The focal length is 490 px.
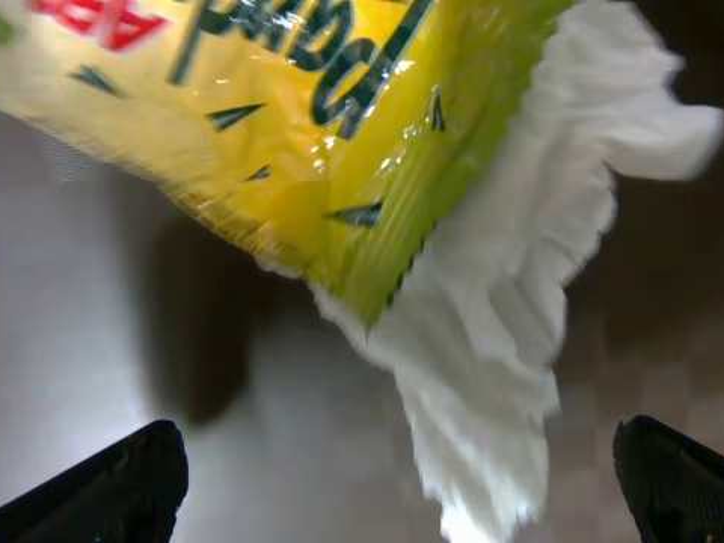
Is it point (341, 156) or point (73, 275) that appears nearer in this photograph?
point (341, 156)

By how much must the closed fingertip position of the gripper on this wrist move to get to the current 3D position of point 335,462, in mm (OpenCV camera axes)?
(-12, 10, 19)

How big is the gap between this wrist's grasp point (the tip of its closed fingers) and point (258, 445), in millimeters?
33

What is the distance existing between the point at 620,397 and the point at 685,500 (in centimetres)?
5.0

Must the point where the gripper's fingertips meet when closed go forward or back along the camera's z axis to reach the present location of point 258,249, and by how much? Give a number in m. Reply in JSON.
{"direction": "back", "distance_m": 0.028}

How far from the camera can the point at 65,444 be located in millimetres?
106

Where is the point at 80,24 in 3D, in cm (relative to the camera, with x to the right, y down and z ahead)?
(-3.5, -3.1, 6.3)

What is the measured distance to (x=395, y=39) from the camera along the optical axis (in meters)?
0.060

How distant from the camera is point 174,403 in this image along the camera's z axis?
10.6cm

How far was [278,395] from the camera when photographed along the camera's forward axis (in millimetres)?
108

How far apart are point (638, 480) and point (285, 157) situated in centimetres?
8.0

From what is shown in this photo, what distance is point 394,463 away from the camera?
0.115 m

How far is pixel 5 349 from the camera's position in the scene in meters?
0.100

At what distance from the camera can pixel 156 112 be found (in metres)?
0.065

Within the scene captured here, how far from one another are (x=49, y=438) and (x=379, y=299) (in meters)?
0.083

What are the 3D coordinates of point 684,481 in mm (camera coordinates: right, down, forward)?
(48, 31, 68)

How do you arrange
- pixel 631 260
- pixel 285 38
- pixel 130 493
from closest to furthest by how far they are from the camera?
pixel 285 38
pixel 130 493
pixel 631 260

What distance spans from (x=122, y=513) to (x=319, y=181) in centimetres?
6.6

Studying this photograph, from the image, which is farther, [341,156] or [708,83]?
[708,83]

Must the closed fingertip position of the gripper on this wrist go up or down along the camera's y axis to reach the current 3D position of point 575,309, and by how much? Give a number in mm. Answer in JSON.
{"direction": "up", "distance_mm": 25}

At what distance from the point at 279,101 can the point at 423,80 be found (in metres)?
0.019

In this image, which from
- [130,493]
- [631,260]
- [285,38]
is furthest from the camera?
[631,260]

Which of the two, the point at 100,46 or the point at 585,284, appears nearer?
the point at 100,46

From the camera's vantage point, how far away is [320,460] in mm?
113

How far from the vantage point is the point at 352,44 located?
61 mm

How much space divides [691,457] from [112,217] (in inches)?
4.13

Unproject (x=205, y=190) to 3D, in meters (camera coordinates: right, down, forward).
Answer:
(-0.020, -0.011, 0.065)
